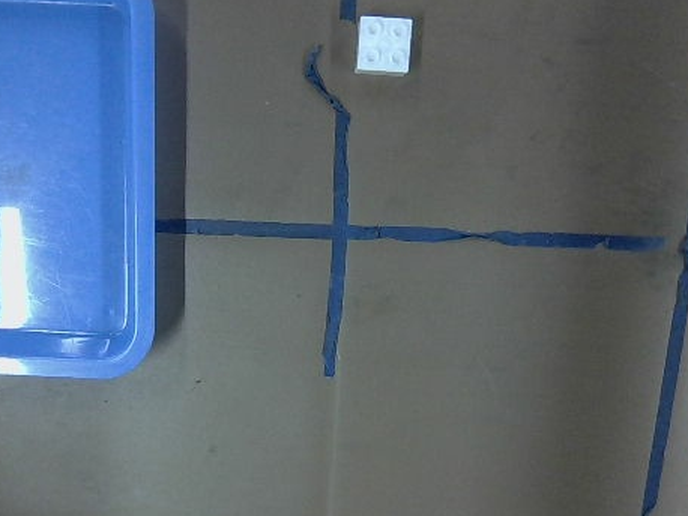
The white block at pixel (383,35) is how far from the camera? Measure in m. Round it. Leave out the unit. 0.43
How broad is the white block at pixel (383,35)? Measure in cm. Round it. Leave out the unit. 3
